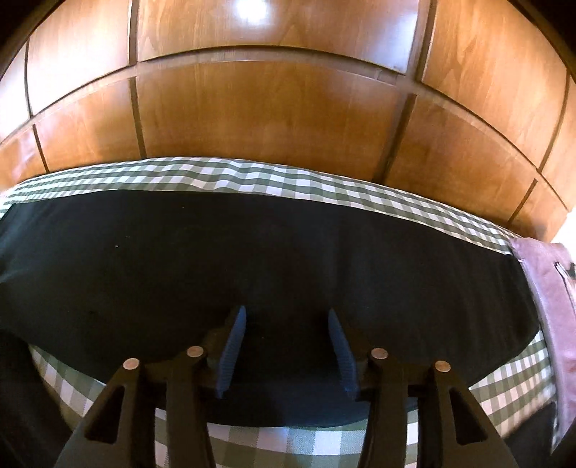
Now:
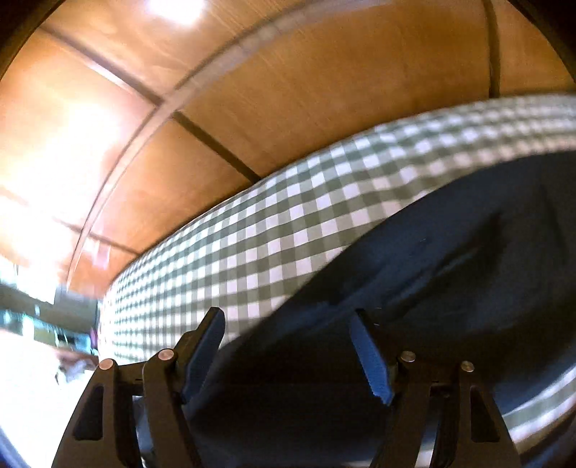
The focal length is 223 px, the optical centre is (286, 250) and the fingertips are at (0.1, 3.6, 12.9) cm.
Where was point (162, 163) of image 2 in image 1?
[105, 107]
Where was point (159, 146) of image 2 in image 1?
[112, 93]
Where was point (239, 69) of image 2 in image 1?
[181, 70]
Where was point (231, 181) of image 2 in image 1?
[131, 151]
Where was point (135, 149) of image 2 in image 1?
[100, 85]
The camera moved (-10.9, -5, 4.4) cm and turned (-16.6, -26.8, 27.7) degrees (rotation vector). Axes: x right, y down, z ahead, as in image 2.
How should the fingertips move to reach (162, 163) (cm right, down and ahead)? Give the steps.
In image 1: (105, 107)
Lens distortion: too large to triangulate
Estimated depth ~ 23.7 cm
Right of the camera ~ -15.9 cm
Down from the camera ~ -11.2 cm
Offset = (right, down, depth) - fingertips = (-15.9, -11.2, 23.7) - (0.1, 3.6, 12.9) = (-16.0, -14.8, 10.8) cm
Between the fingers? no
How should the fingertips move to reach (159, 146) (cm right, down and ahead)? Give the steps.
In image 1: (112, 93)
Lens distortion: too large to triangulate
Estimated depth ~ 21.4 cm
Right of the camera ~ -15.2 cm
Down from the camera ~ -12.5 cm
Offset = (right, down, depth) - fingertips = (-15.2, -12.5, 21.4) - (0.1, 3.6, 12.9) = (-15.3, -16.1, 8.5) cm
Between the fingers? no
